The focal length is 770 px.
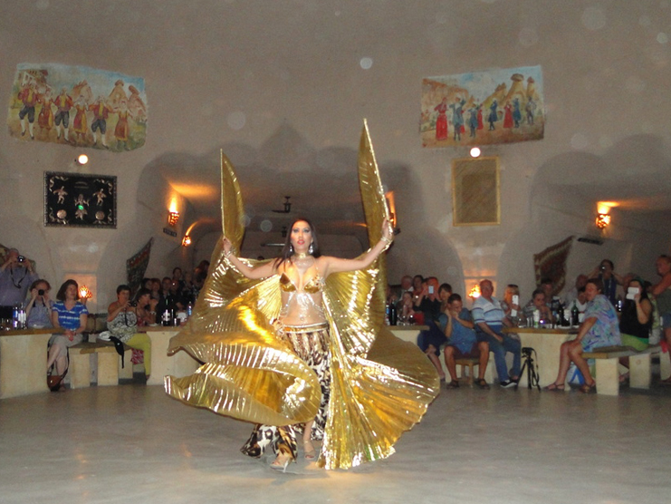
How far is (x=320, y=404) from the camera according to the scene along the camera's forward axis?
4.71 meters

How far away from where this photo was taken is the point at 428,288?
432 inches

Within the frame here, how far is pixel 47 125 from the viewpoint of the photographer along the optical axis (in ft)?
35.7

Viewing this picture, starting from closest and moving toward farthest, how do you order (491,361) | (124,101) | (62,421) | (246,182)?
(62,421)
(491,361)
(124,101)
(246,182)

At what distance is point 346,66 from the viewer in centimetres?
1182

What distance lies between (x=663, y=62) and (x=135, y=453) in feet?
28.1

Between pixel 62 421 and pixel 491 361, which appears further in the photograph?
pixel 491 361

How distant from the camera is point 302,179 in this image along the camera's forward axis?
13.4m

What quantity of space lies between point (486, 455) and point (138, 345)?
583cm

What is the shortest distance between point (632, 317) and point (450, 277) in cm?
413

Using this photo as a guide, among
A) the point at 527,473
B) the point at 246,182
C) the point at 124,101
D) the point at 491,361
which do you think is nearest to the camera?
the point at 527,473

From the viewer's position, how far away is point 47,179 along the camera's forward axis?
36.0 feet

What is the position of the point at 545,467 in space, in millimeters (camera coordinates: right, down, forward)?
(1314, 1345, 4779)

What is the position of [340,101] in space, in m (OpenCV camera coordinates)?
(0.08, -2.36, 12.04)

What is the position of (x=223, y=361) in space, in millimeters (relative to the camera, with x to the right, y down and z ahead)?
(-674, 655, 4587)

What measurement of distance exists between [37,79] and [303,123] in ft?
12.9

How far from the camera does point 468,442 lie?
18.3 ft

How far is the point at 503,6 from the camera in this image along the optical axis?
10543 mm

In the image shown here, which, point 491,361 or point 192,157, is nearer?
point 491,361

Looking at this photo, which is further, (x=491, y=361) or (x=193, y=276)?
(x=193, y=276)

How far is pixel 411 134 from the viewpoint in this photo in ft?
39.1

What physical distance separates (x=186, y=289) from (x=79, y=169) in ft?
10.5

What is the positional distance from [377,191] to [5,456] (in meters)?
3.05
